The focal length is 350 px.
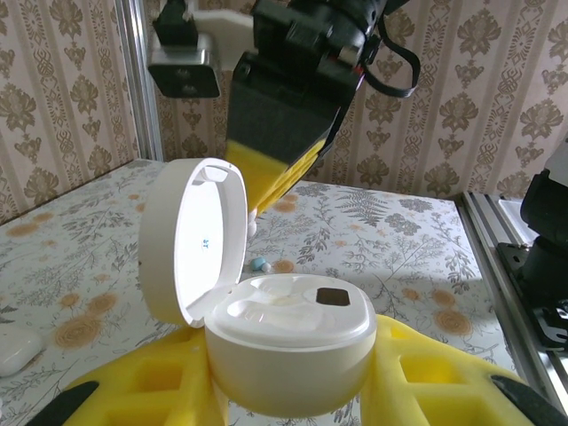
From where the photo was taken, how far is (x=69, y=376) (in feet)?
1.004

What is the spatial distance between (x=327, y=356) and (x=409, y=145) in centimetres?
69.9

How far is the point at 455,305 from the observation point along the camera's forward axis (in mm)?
408

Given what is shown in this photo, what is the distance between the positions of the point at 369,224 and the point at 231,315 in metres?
0.523

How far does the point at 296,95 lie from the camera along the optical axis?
0.614ft

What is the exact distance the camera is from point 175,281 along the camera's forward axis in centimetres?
6.7

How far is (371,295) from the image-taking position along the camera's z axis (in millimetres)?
418

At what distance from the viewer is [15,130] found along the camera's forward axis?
54.6cm

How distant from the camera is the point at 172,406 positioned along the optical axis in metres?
0.056

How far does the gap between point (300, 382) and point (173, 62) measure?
0.658ft

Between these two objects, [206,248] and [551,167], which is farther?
[551,167]

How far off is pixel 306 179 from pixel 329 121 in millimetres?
614

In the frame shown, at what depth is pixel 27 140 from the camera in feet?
1.862

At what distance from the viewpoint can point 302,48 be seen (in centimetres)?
17.1

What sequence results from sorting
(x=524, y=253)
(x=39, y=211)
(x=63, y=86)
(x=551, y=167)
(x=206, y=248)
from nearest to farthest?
(x=206, y=248) < (x=551, y=167) < (x=524, y=253) < (x=39, y=211) < (x=63, y=86)

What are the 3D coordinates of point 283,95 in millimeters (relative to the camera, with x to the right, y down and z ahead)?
(-2, -64, 186)

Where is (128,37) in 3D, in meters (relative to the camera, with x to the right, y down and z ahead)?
(-0.337, -0.373, 0.726)

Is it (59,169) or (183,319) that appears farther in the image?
(59,169)

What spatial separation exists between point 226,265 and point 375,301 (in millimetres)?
334

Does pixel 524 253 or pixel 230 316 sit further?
pixel 524 253

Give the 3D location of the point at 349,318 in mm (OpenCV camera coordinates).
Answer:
(13, 22, 73)

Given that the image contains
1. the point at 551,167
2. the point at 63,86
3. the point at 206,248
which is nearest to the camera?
the point at 206,248

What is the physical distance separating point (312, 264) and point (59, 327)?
0.982 feet
